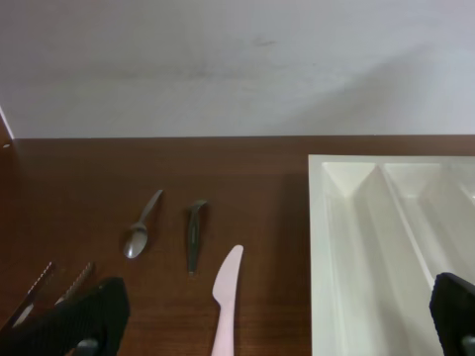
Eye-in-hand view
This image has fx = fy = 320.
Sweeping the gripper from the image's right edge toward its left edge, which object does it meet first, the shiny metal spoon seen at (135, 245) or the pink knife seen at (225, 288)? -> the pink knife
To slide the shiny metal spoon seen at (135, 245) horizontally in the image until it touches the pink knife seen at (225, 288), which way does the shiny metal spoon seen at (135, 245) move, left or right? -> right
